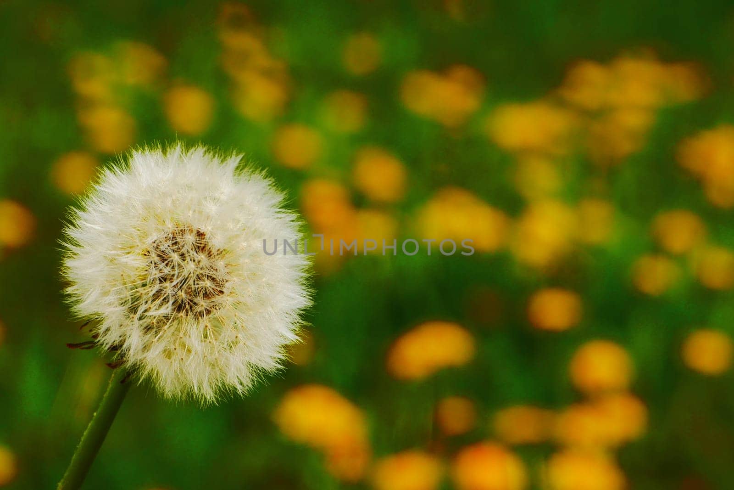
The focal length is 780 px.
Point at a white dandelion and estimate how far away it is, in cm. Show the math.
Pixel: (186, 270)
Endpoints: (116, 166), (257, 378)
Apparent size = sqrt((257 - 116)^2 + (378 - 166)^2) = 255 px
Physical size ≈ 4.5 cm
Depth = focal length * physical size / apparent size = 780 * 4.5 / 255 = 13.8 cm
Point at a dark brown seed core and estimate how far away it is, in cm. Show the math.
Pixel: (186, 273)
Endpoints: (175, 228), (196, 317)
Apparent size = sqrt((196 - 175)^2 + (317 - 228)^2) = 91 px
Physical size ≈ 1.6 cm
Depth = focal length * physical size / apparent size = 780 * 1.6 / 91 = 13.7 cm
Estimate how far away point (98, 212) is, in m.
0.144
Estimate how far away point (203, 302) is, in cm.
13.6
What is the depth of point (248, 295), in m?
0.139
